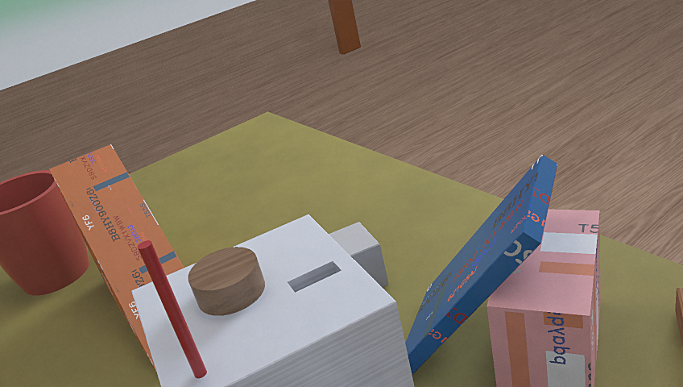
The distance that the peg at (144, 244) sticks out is 67 mm.
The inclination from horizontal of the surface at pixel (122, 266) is 35°.
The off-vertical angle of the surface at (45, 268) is 9°.
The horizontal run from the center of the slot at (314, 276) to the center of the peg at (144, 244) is 73 mm.
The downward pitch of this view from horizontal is 28°.
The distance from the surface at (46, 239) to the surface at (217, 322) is 242 mm.
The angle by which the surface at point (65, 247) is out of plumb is 8°.
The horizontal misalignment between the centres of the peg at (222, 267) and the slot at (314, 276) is 42 mm.
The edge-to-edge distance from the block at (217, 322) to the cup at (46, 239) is 174 mm.
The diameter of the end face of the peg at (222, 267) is 34 mm.
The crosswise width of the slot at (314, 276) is 11 mm.
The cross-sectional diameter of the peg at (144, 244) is 5 mm.
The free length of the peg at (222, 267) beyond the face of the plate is 15 mm.
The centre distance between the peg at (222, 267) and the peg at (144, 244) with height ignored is 54 mm.
